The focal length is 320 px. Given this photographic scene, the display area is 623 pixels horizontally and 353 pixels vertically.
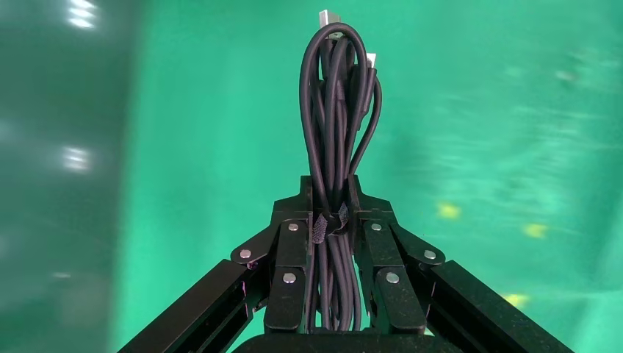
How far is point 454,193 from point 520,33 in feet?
0.447

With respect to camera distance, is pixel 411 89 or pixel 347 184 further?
pixel 411 89

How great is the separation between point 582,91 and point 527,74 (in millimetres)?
39

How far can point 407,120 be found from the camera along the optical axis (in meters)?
0.284

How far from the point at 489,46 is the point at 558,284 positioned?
0.202 m

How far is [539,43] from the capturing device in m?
0.244

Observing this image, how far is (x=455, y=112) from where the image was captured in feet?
0.885

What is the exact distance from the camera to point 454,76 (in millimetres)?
268

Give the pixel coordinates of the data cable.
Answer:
(334,110)

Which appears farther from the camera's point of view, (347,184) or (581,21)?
(581,21)

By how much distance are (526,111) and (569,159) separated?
0.049 meters

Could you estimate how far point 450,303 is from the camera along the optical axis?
95mm

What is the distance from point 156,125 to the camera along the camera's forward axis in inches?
13.42

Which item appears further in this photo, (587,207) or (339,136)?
(587,207)

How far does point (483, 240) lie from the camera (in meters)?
0.274

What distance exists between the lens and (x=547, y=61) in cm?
24.4

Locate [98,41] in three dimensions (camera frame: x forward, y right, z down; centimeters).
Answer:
(34.5, -23.3, -15.1)

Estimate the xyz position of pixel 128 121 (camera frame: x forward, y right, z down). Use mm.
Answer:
(352, -204, -65)
